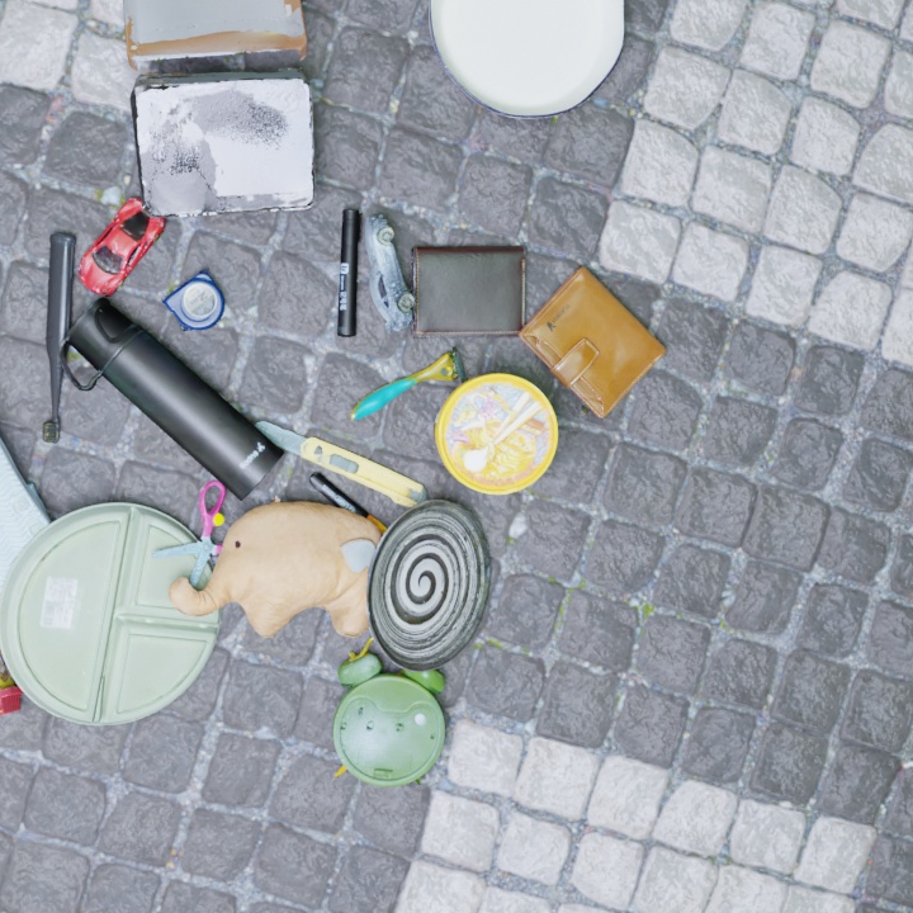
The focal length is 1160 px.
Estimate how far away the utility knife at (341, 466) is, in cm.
122.9
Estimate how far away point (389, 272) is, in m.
1.18
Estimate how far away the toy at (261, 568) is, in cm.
118.4
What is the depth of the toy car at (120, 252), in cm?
118.9
